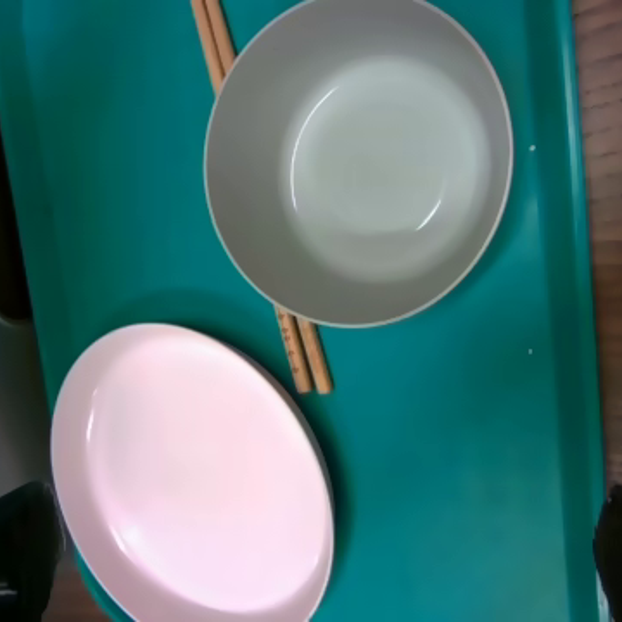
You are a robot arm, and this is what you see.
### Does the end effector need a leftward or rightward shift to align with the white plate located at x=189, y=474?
That's left.

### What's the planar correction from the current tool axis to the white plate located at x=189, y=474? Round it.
Go 8 cm left and 15 cm down.

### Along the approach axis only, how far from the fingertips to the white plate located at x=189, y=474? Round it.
18 cm or so.

